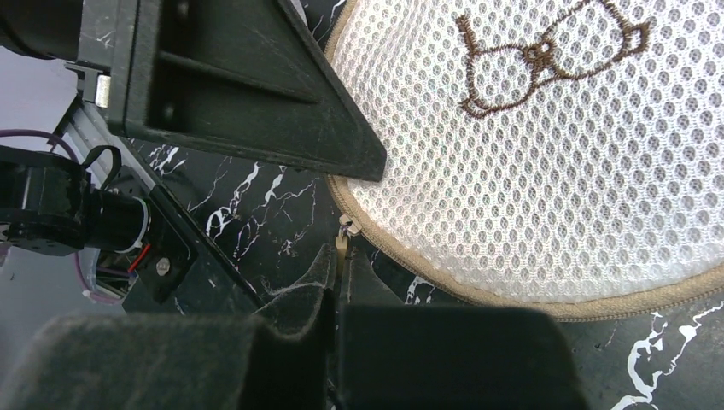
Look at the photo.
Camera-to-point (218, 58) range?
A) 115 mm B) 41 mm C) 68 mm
A
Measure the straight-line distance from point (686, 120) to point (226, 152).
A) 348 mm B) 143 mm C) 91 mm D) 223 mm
B
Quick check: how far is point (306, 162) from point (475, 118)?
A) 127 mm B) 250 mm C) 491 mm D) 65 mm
D
